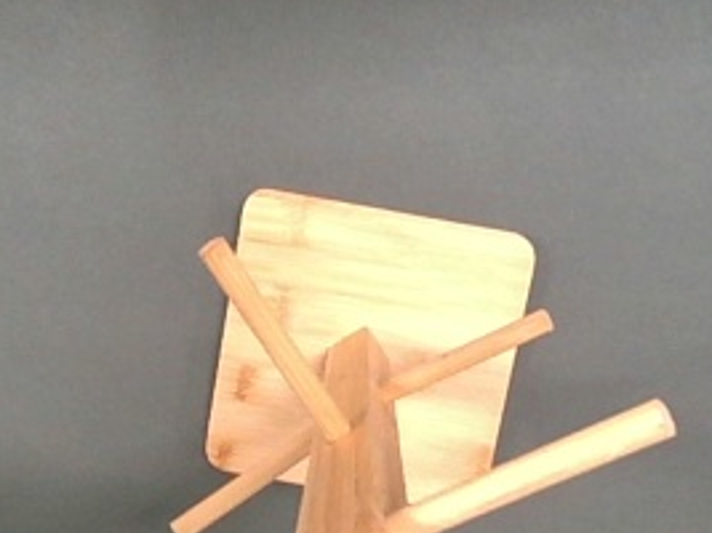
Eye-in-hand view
The straight-line distance between point (36,91) and the rack located at (356,451) is 0.342 meters.
Relative to the camera, the rack located at (356,451) sits at a depth of 0.332 meters.
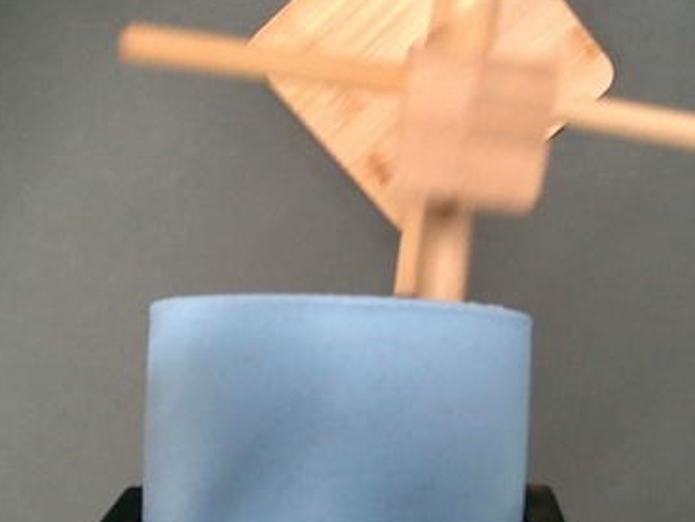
The straight-line distance between the cup located at (338,473) and point (507,19) is 0.380 meters.
Relative to the camera, point (492,103) sits at a depth of 0.118 meters.
